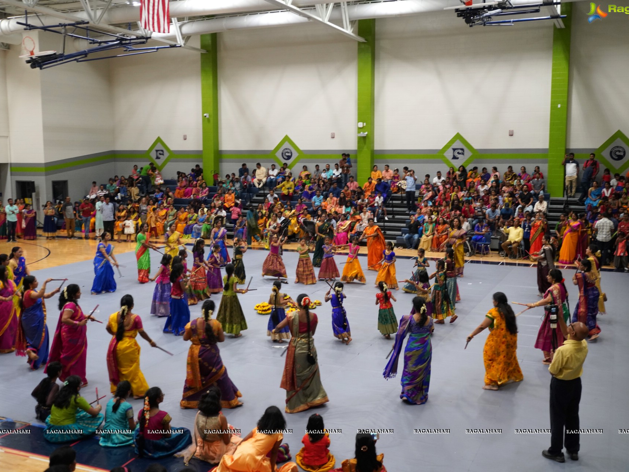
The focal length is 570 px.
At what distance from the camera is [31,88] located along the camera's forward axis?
2304 centimetres

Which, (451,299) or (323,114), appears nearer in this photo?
(451,299)

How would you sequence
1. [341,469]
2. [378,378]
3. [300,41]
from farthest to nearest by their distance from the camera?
[300,41] → [378,378] → [341,469]

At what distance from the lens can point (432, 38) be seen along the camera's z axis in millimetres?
20977

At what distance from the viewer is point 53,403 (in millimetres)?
5949

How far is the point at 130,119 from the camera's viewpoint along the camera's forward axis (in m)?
26.8

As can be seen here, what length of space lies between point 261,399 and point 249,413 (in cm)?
38

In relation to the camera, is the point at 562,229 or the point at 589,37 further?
the point at 589,37

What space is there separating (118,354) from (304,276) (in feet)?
22.0

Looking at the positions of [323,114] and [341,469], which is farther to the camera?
[323,114]

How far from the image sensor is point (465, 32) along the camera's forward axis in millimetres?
20432

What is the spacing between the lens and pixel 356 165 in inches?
892

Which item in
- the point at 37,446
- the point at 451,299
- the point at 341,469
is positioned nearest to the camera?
the point at 341,469

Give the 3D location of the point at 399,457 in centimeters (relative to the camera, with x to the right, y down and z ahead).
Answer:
(81, 210, 544)

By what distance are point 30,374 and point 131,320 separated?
7.01ft

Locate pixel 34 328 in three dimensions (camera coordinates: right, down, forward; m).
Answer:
(-3.83, 1.26, 7.88)

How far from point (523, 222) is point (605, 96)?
5.88 m

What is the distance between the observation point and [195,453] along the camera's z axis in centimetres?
537

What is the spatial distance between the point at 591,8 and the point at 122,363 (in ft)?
57.2

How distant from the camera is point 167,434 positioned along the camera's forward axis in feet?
18.3

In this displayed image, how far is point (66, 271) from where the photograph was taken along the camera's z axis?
1482 centimetres

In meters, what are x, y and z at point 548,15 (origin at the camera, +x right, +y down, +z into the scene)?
(7.24, -6.83, 17.69)

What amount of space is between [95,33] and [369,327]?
65.4ft
